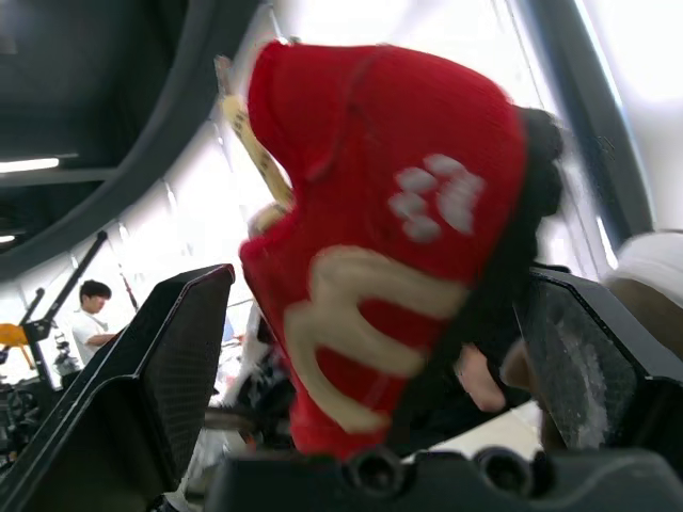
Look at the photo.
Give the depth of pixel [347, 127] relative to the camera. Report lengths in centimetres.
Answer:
Seen from the camera, pixel [347, 127] lies at a depth of 8.6 cm.
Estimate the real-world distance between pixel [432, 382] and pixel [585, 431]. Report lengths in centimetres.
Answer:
The estimated distance from pixel [585, 431] to pixel [432, 382] is 3.5 cm.
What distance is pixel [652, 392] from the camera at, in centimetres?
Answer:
Pixel [652, 392] has a depth from the camera of 6.0 cm.
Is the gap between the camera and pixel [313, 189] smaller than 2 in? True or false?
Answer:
false
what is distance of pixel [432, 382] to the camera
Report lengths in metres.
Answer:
From the lens, pixel [432, 382] is about 0.102 m away.
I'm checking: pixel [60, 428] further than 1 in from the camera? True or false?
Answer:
true
